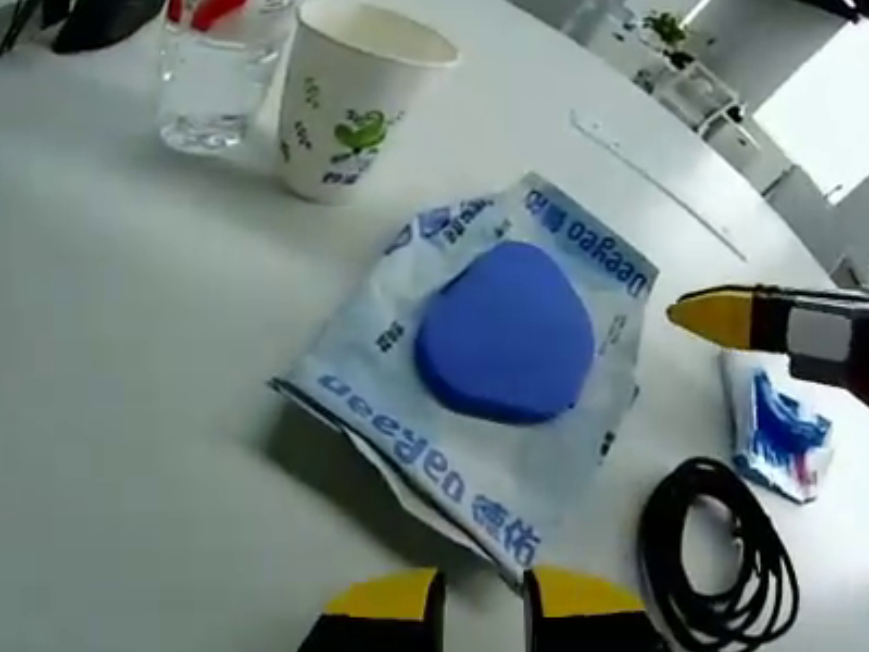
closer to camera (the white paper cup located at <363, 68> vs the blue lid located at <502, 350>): the white paper cup
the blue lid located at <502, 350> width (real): 7 cm
